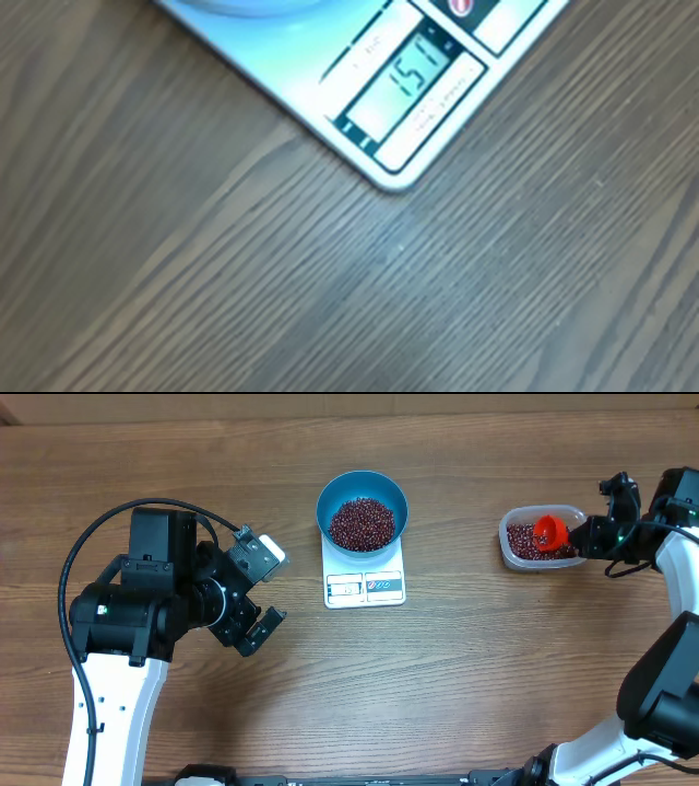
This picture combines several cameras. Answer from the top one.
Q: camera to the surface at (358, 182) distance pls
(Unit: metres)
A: approx. 0.356 metres
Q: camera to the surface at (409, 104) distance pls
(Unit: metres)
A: approx. 0.347 metres
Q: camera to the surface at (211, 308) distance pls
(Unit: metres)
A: approx. 0.347 metres
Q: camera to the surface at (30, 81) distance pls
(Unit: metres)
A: approx. 0.377 metres
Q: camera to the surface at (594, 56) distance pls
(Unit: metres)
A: approx. 0.364 metres
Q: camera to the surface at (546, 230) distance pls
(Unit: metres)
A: approx. 0.347 metres
